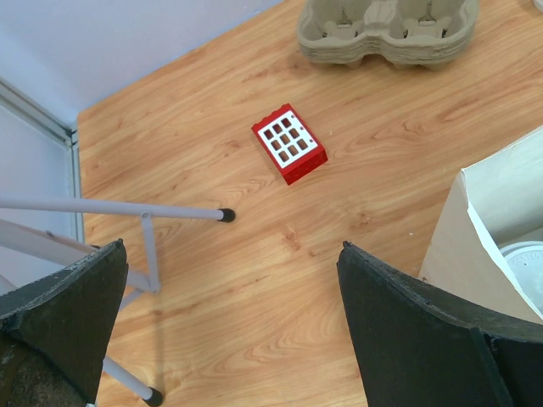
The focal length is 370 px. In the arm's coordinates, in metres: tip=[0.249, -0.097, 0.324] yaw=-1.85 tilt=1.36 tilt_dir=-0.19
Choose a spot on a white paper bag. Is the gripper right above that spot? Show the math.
White paper bag: at (522, 188)
Spot straight below the gripper: (337, 335)
Gap right in the picture ≈ 0.145 m
Gap up in the picture ≈ 0.059 m
Picture right, in the arm's axes = (cos(yaw), sin(yaw)) = (cos(-1.85), sin(-1.85)) = (-0.276, -0.961)
Picture up, in the arm's axes = (-sin(yaw), cos(yaw)) = (0.961, -0.276)
Move = gap right · picture right + gap up · picture up = 0.145 · (-0.276, -0.961) + 0.059 · (0.961, -0.276) = (0.017, -0.156) m
Goal = tip + move = (0.249, -0.097) + (0.017, -0.156) = (0.266, -0.253) m
Length of the move = √(0.017² + (-0.156)²) = 0.157 m
Lined up (within 0.02 m)? 0.157 ≥ 0.02, so no
